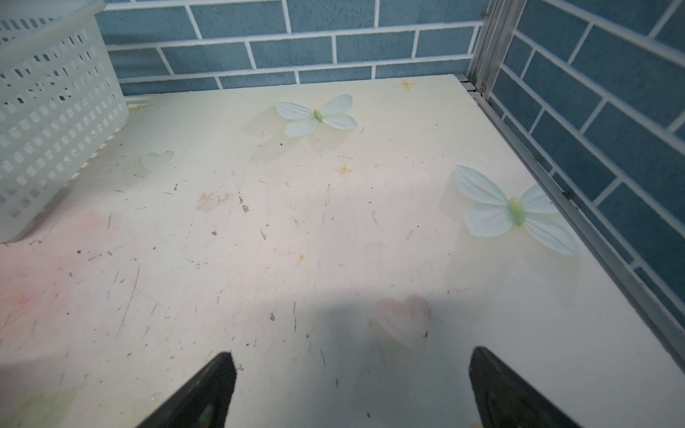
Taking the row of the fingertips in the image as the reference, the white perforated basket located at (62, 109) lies above it.
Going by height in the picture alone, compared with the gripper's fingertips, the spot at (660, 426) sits lower.
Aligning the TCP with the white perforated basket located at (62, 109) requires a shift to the left.
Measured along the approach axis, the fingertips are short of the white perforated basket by 187 mm.
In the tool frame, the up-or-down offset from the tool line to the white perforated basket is 76 mm up.
